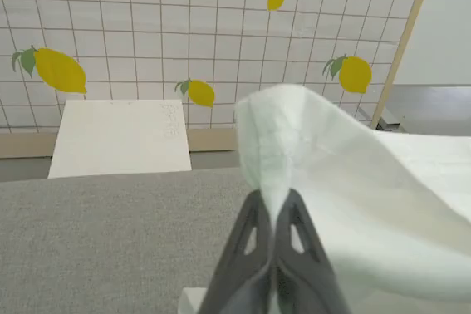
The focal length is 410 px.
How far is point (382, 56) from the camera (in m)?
0.855
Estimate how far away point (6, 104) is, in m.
0.750
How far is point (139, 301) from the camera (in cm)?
25.4
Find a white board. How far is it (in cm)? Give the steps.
Position in the image: (120, 137)
Endpoints: (57, 139), (186, 132)
Apparent span = √((186 - 57)² + (139 - 132)²) = 129 px
Physical span ≈ 21.9 cm
Distance from the camera = focal length · physical span / apparent span = 410 · 21.9 / 129 = 69.6 cm
